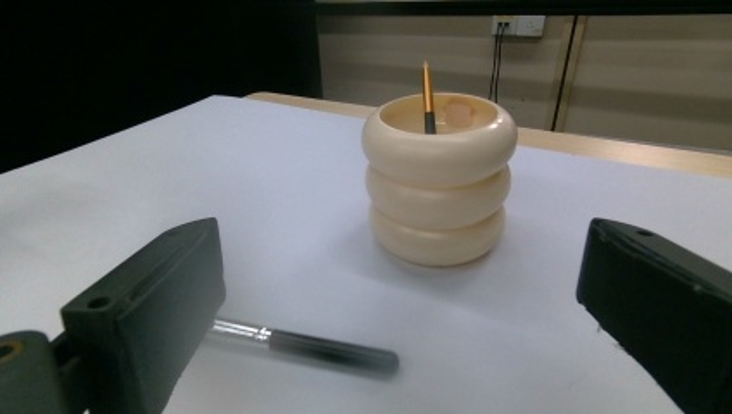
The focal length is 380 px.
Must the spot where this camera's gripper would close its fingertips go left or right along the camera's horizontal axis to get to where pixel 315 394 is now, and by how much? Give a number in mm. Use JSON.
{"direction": "left", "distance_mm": 35}

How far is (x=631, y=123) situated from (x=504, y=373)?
4.744 feet

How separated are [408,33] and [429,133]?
1.41m

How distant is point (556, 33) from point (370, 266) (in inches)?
53.13

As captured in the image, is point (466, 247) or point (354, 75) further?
point (354, 75)

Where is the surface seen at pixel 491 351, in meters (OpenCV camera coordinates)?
(0.070, 0.081, 0.208)

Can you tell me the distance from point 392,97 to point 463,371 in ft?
5.32

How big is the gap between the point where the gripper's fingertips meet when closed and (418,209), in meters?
0.13

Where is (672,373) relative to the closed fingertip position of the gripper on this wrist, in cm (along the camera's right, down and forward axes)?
(4.8, 2.5, -4.3)

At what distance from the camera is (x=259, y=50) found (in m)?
1.18

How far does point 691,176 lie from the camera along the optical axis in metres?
0.34

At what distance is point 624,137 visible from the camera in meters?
1.33

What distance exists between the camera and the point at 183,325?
0.07 metres

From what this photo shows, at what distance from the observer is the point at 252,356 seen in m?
0.22

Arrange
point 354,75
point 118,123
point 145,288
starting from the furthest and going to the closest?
point 354,75
point 118,123
point 145,288

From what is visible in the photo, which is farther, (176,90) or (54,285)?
(176,90)

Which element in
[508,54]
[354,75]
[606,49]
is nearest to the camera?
[606,49]

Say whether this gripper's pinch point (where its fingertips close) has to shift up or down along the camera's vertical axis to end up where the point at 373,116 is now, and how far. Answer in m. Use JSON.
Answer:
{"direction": "up", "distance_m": 0.067}

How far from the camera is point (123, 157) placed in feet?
1.55

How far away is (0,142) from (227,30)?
60.5cm

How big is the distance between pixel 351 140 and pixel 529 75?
118.0cm

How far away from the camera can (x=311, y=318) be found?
238mm

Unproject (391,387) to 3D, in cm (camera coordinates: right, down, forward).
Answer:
(1.3, 9.5, 19.5)

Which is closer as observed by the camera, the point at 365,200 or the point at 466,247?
the point at 466,247

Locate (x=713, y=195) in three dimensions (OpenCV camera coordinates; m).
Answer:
(0.291, -0.008, 0.312)

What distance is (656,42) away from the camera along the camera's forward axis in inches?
45.43

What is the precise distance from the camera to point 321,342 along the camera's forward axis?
0.21 metres
